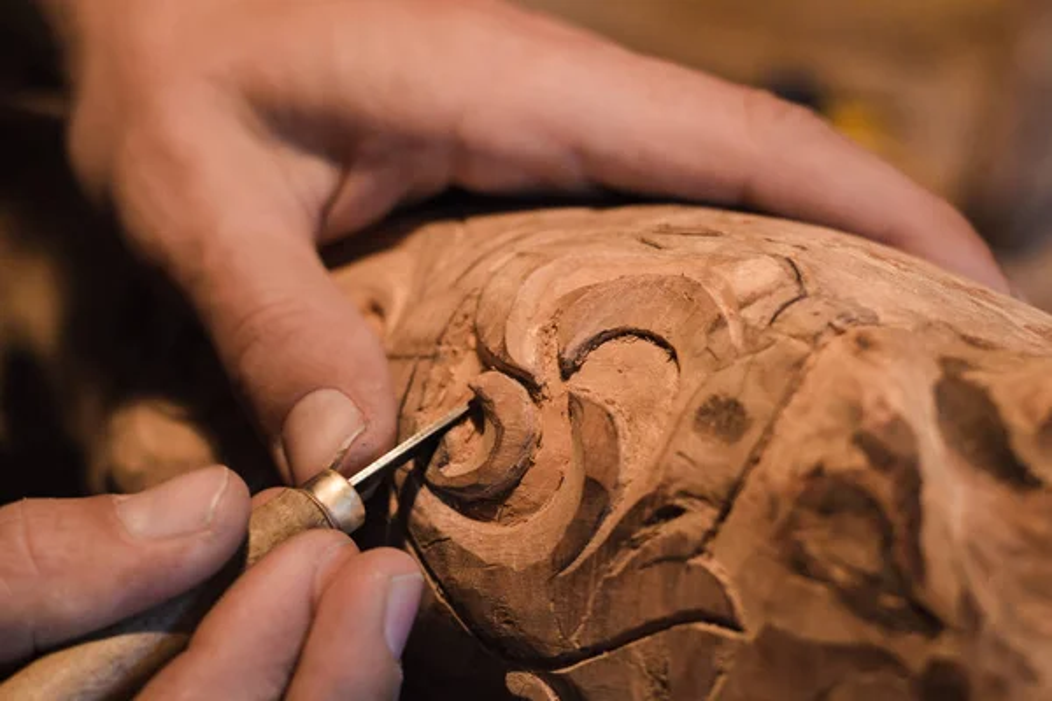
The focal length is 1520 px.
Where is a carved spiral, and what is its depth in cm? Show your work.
Pixel: (488, 444)
Endpoints: (454, 498), (523, 388)
Size in pixels = sqrt((523 - 454)^2 + (498 - 388)^2) = 130 px
Actual size: about 2.0 cm
Distance from the camera = focal length * actual size / size in pixels = 1520 * 2.0 / 130 = 23.4 cm
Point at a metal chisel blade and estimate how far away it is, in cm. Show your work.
Pixel: (411, 446)
Endpoints: (351, 484), (470, 405)
Size in pixels = sqrt((470 - 351)^2 + (484 - 405)^2) = 143 px
Actual size: about 2.2 cm
Distance from the camera = focal length * actual size / size in pixels = 1520 * 2.2 / 143 = 23.4 cm
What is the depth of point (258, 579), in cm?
21.7
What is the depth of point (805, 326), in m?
0.21
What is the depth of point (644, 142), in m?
0.28
